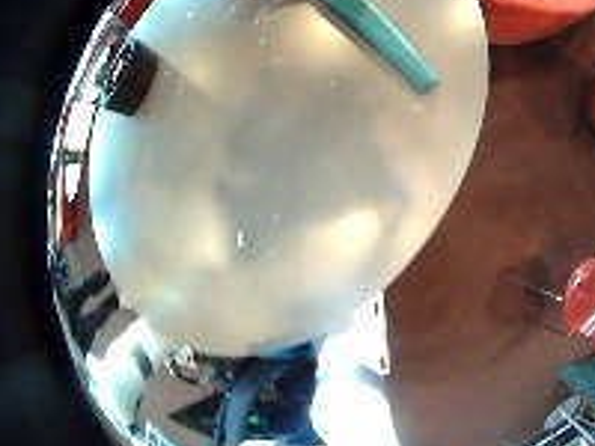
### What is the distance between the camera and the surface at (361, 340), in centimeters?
around 33.0 cm

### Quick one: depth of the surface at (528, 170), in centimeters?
around 73.3 cm

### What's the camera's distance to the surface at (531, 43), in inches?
around 23.5 in

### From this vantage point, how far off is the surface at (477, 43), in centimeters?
around 20.5 cm

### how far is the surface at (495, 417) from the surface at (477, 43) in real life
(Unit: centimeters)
around 247.2 cm

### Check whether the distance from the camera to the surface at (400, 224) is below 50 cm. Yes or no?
yes

